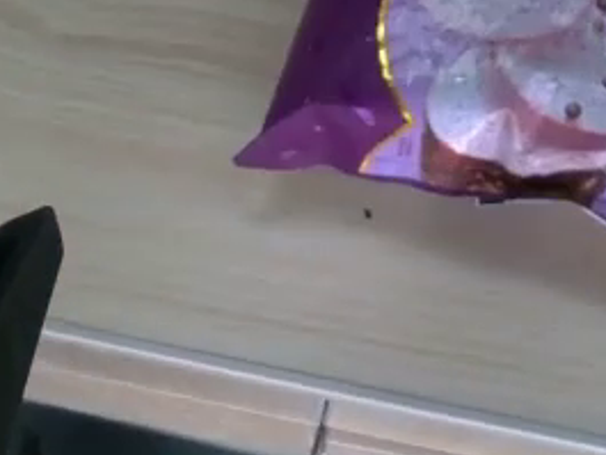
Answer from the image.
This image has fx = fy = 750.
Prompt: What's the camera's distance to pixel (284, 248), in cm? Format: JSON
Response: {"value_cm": 26.0}

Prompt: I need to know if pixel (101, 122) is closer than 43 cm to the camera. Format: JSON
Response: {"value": true}

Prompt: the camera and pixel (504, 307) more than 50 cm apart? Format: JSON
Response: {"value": false}

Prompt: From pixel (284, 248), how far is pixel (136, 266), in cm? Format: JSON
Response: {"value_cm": 5.1}

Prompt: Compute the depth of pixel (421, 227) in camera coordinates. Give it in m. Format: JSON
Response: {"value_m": 0.264}

